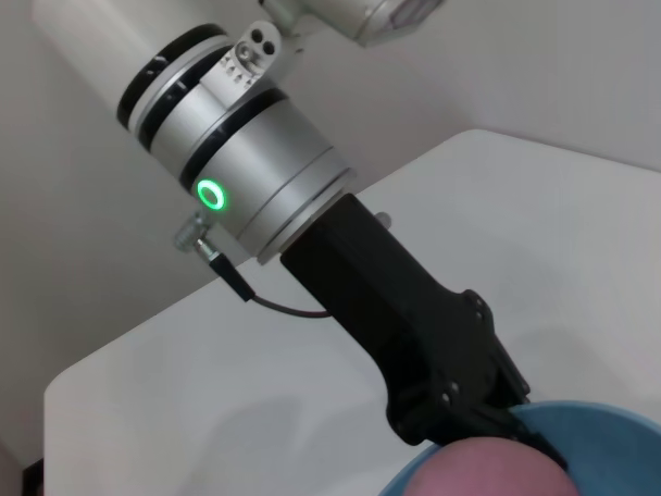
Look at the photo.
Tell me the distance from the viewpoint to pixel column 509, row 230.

Roughly 640 millimeters from the viewpoint.

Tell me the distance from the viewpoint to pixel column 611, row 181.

Roughly 639 millimeters from the viewpoint.

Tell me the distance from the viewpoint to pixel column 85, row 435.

Roughly 648 millimeters from the viewpoint.

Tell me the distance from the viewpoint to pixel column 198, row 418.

Roughly 598 millimeters from the viewpoint.

